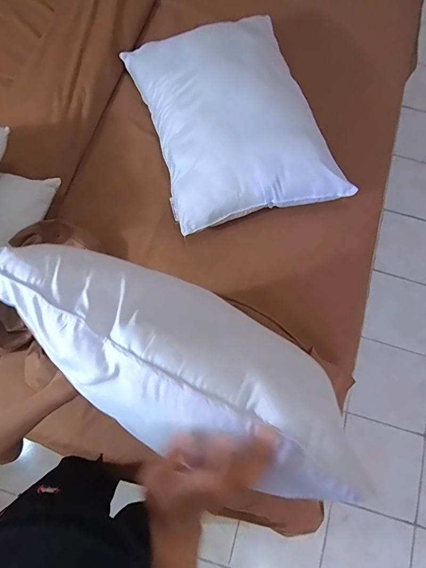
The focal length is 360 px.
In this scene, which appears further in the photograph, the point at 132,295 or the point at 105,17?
the point at 105,17

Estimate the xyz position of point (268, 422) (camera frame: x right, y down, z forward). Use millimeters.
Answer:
(49, 122, 321)

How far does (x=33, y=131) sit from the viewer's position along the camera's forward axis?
984 mm

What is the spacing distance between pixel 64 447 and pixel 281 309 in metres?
0.594

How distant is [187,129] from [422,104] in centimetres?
145.7

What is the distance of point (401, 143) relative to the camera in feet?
5.751

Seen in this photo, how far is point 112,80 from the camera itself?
42.97 inches

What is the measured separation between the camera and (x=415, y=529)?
127.5 centimetres

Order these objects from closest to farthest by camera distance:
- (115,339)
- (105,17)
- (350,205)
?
(115,339)
(350,205)
(105,17)

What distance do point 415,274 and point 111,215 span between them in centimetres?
130.9

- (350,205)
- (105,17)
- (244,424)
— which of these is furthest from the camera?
(105,17)

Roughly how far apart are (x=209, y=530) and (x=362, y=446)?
0.619 m

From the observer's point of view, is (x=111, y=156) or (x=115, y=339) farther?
(x=111, y=156)

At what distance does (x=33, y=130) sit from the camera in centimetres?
98.4

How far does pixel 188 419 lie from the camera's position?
33.9 centimetres

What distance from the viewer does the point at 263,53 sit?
0.855 metres

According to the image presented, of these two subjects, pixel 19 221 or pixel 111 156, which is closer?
pixel 19 221

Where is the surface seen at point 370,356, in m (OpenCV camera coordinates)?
(0.633, 0.292, 1.463)

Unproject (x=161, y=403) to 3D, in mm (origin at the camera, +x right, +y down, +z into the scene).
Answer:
(-49, 114, 346)

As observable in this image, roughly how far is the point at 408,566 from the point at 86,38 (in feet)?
6.638

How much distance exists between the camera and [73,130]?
1028 millimetres

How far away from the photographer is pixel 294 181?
898mm

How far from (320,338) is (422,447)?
2.843ft
